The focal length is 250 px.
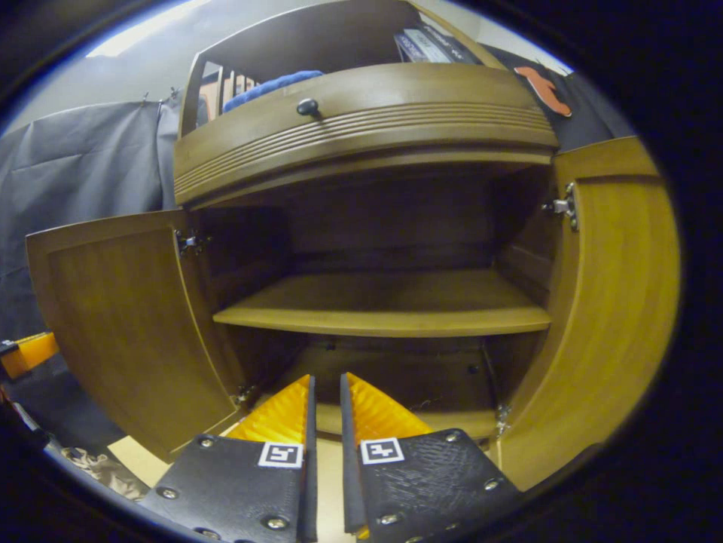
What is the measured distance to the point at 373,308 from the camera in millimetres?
352

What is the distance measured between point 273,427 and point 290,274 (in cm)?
53.9

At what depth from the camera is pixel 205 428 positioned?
281 mm

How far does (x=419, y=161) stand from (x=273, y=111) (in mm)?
189

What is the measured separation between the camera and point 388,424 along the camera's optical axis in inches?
3.34

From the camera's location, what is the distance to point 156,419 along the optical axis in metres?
0.199

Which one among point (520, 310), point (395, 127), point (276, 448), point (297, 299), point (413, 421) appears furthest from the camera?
point (297, 299)

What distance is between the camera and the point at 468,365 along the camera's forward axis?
1.996ft

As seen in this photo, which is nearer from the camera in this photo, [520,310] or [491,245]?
[520,310]

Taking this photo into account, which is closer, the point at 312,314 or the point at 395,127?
the point at 395,127

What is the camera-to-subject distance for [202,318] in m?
0.318

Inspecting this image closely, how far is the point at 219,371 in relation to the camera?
33.8cm

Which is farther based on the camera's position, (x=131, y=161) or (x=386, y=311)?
(x=131, y=161)

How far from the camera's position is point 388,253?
0.587m

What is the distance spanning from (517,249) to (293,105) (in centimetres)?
43.0

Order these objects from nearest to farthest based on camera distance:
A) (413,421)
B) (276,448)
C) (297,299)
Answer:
(276,448), (413,421), (297,299)

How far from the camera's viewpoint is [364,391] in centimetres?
11.7

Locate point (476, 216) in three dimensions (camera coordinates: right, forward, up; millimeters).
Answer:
(277, 518, 145)

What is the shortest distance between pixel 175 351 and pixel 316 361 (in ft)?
1.531

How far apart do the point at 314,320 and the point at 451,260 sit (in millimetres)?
388

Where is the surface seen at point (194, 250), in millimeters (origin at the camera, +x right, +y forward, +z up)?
(-253, 305, 40)

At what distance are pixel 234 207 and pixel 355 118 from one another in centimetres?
30.0

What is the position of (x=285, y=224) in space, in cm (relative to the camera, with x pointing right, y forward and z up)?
(-19.1, 58.1, 13.7)
